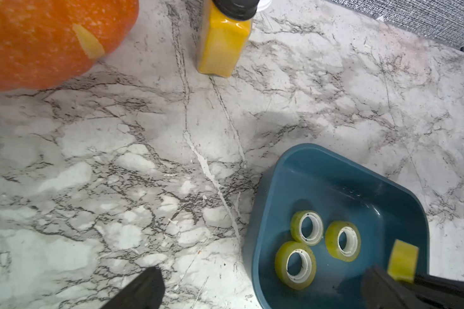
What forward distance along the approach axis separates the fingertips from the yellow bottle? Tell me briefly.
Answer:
16 centimeters from the fingertips.
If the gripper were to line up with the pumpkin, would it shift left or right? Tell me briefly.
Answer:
The answer is left.
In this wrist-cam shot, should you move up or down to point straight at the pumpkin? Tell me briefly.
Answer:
Up, in the camera frame.
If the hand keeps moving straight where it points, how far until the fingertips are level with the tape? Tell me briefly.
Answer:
6 centimeters along the approach axis.
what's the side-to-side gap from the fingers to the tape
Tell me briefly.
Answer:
About 12 centimeters right, I think.
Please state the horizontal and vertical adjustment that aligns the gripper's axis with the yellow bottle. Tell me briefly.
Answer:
It needs 3 centimeters left and 9 centimeters up.
